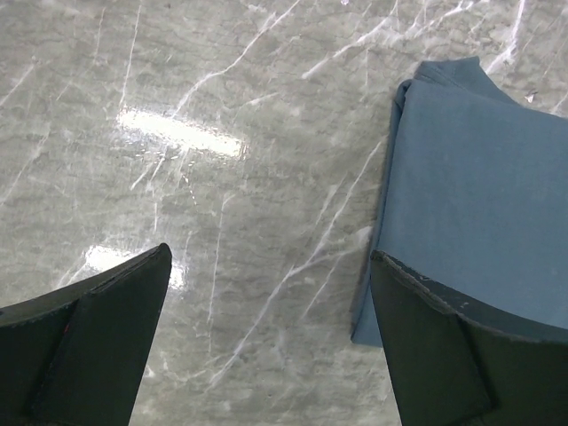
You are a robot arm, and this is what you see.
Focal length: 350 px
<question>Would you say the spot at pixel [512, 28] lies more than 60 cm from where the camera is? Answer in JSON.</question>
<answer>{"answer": false}</answer>
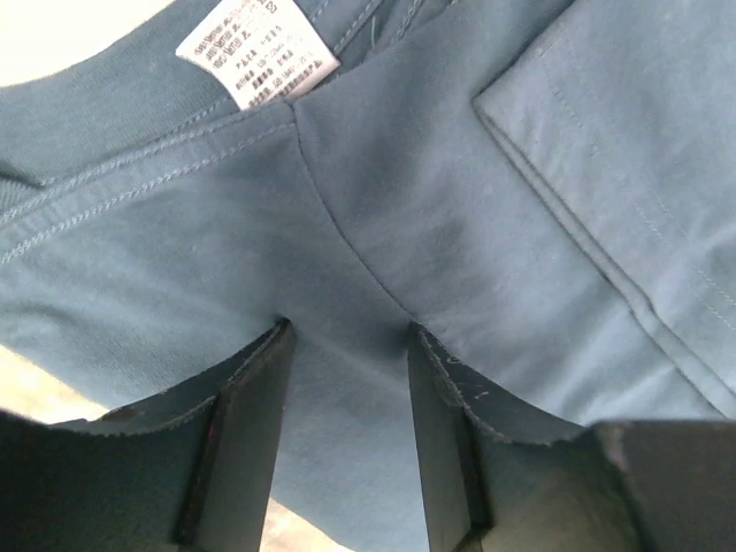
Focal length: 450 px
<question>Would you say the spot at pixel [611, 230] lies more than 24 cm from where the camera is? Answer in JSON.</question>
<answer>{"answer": false}</answer>
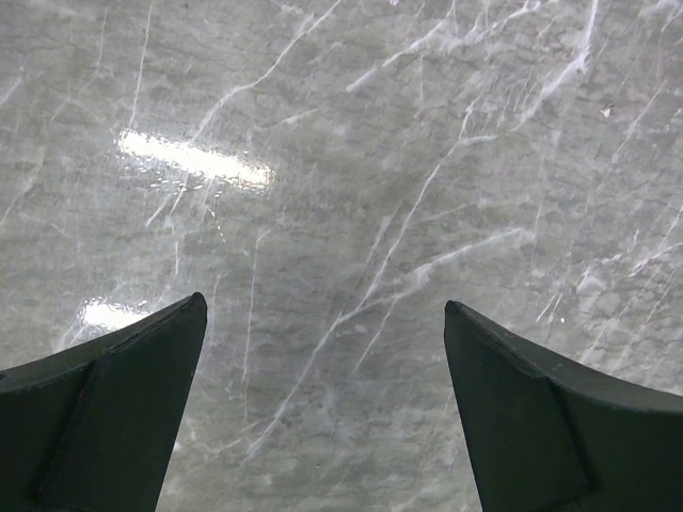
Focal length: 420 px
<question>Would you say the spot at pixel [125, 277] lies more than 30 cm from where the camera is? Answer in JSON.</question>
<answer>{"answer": false}</answer>
